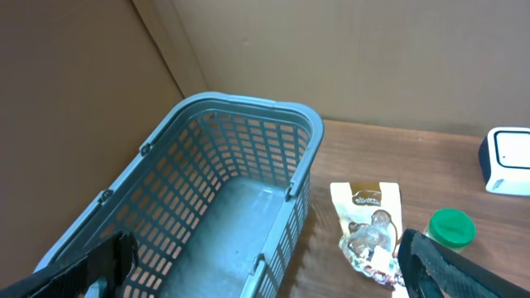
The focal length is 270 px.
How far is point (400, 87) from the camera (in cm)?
66.1
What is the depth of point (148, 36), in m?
0.668
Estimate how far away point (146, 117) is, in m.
0.702
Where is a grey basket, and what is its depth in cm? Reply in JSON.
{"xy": [207, 195], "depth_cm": 64.3}
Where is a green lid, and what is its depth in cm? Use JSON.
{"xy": [451, 226], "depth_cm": 46.9}
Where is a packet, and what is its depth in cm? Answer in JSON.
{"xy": [367, 202], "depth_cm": 57.9}
